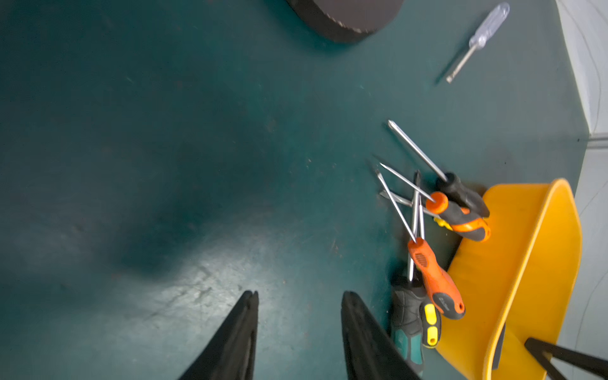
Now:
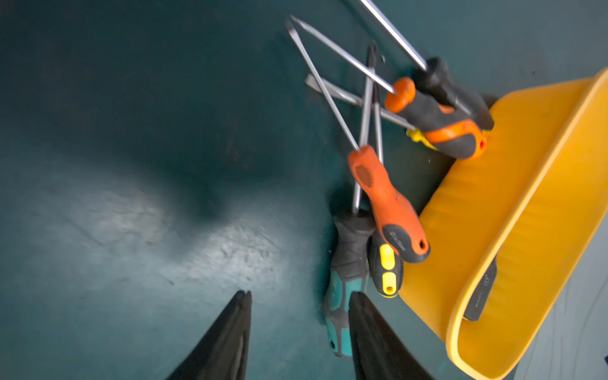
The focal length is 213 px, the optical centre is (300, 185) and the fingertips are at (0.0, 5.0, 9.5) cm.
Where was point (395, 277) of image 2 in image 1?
[437, 331]
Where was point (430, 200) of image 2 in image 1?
[451, 267]
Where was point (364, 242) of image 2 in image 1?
[419, 305]
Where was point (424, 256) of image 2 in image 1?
[462, 314]
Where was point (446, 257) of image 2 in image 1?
[473, 315]
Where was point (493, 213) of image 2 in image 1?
[501, 281]
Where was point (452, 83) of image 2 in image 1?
[463, 189]
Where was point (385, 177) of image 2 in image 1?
[435, 260]
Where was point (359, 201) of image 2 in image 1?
[413, 274]
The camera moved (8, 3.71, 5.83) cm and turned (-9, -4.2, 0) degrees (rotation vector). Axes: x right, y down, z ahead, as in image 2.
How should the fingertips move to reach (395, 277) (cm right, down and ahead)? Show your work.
In image 1: (437, 331)
Lens distortion: small
Without the rotation = (437, 331) rotated by (9, 4.2, 0) degrees = (446, 292)
Parallax in x = 446 - 395 = 51 px
Pixels from centre = 446 - 300 = 146 px
Depth = (focal length · move right - pixels from centre · move ahead) / parallax = (213 · 8 - 146 · 5.83) / 51 = (1704 - 851.18) / 51 = 852.82 / 51 = 16.7 cm
Right of the camera ≈ 7.4 cm
Down from the camera ≈ 6.8 cm
From the fingertips = (right, down, depth) - fingertips = (7.4, 6.8, 16.7) - (0.0, 5.0, 9.5) = (7.4, 1.8, 7.2) cm
Between the fingers? no
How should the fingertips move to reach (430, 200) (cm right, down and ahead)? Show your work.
In image 1: (451, 267)
Lens distortion: small
Without the rotation = (451, 267) rotated by (9, 4.2, 0) degrees = (468, 234)
Parallax in x = 468 - 430 = 38 px
Pixels from centre = 468 - 300 = 168 px
Depth = (focal length · move right - pixels from centre · move ahead) / parallax = (213 · 8 - 168 · 5.83) / 38 = (1704 - 979.44) / 38 = 724.56 / 38 = 19.1 cm
Right of the camera = (x - centre x) · depth / focal length = (430 - 300) · 19.1 / 213 = 11.7 cm
Down from the camera = (y - centre y) · depth / focal length = (200 - 185) · 19.1 / 213 = 1.3 cm
From the fingertips = (right, down, depth) - fingertips = (11.7, 1.3, 19.1) - (0.0, 5.0, 9.5) = (11.7, -3.7, 9.6) cm
Between the fingers? no
